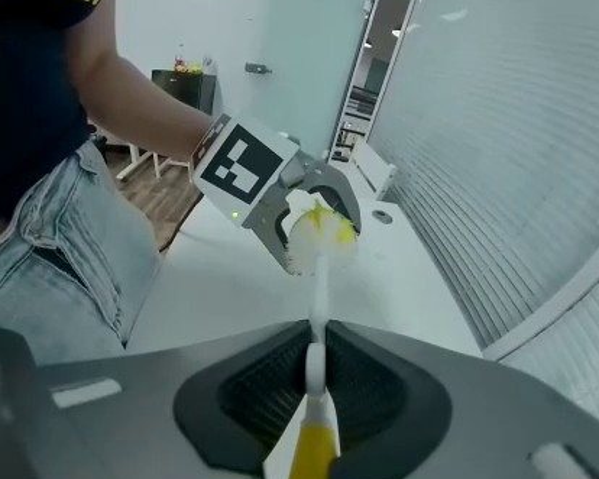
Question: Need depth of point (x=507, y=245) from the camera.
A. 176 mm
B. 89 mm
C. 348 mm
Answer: C. 348 mm

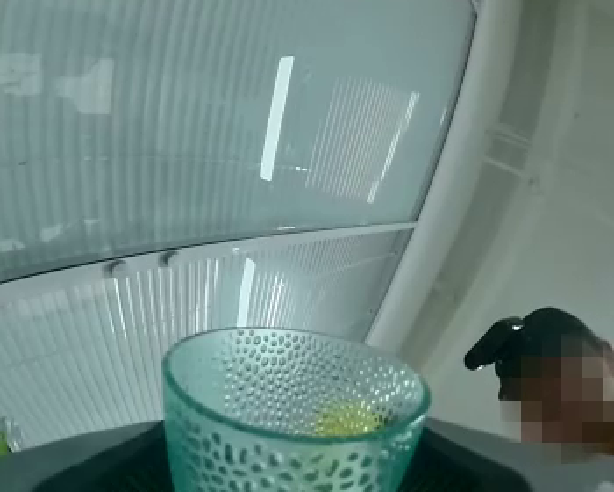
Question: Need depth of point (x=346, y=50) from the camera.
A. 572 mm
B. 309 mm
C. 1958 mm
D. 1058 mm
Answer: A. 572 mm

